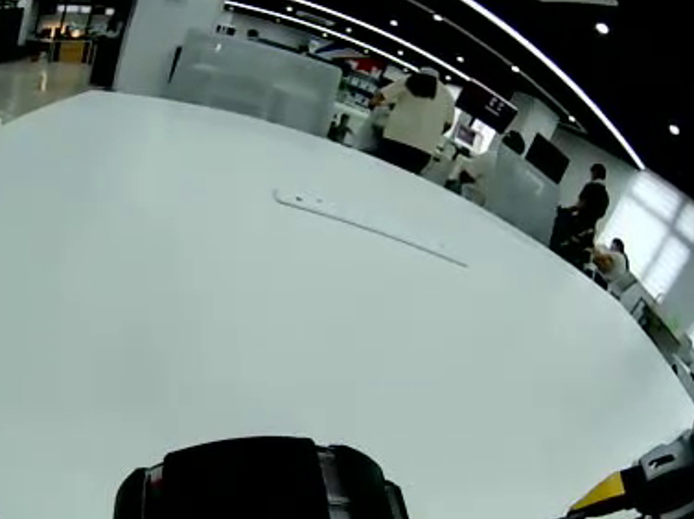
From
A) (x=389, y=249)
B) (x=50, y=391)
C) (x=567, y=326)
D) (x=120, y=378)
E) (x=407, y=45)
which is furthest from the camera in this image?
(x=407, y=45)

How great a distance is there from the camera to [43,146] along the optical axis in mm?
362

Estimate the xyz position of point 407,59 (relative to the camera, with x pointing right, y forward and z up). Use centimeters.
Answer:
(109.3, 573.9, 326.9)

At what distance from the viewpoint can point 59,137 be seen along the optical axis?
1.323 feet

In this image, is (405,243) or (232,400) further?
(405,243)

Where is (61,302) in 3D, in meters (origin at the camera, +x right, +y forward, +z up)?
(-0.166, 0.185, -0.018)

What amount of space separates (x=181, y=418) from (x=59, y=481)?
6.6cm

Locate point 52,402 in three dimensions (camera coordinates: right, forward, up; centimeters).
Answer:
(-13.5, 13.3, -6.0)

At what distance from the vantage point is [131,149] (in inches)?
16.74

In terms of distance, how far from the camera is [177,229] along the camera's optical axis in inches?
11.86

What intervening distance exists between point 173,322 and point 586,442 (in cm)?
36.5

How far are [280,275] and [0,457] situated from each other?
0.755 feet

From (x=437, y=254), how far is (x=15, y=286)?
0.443 m

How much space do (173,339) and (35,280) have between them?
0.104 metres

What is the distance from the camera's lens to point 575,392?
357 mm

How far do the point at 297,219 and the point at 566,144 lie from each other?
6.898 meters

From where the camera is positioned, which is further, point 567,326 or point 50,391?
point 567,326

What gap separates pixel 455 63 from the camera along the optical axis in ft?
18.721

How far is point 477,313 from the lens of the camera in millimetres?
394

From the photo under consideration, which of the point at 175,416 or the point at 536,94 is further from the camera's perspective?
the point at 536,94

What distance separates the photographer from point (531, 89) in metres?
5.599

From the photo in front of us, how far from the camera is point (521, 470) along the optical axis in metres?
0.225

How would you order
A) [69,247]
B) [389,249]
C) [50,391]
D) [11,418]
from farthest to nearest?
1. [389,249]
2. [69,247]
3. [50,391]
4. [11,418]
